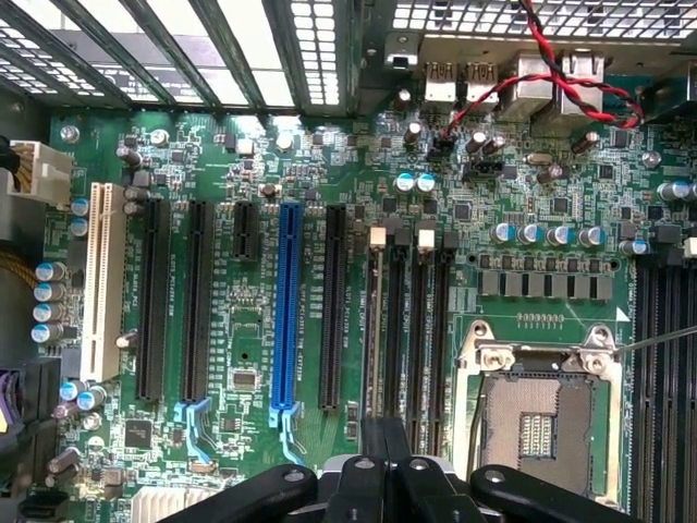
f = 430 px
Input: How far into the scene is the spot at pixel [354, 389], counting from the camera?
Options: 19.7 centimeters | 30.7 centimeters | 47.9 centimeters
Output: 19.7 centimeters
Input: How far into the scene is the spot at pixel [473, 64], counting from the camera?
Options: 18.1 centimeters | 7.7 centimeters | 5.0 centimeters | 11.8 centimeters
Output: 18.1 centimeters
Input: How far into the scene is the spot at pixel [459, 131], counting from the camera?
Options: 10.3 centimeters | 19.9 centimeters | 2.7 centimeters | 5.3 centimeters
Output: 19.9 centimeters
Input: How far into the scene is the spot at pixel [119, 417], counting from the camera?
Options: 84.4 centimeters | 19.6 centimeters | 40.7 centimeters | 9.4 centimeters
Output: 19.6 centimeters
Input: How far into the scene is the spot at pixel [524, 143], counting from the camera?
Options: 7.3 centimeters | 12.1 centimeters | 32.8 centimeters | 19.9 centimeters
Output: 19.9 centimeters
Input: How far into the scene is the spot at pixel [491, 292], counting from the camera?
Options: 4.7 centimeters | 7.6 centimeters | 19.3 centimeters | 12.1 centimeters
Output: 19.3 centimeters
